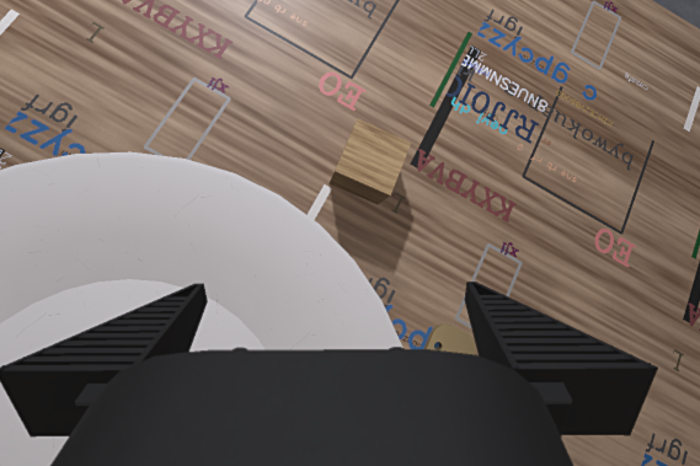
Before grasping the cube at (370, 162), what lateral and vertical alignment move is needed? 0.5 inches right / 1.0 inches up
Q: lateral offset of the plate at (90, 268) from the end effector's fingertips. 4.2 inches left
How far apart are the fingertips and the spot at (409, 323)? about 2.8 inches
how far ahead along the gripper direction is the cube at (370, 162) about 2.3 inches
alignment move for the spot at (543, 148)? 4.4 inches right / 0.6 inches up
How far must I push the gripper forward so the fingertips line up with the plate at (90, 268)? about 1.2 inches
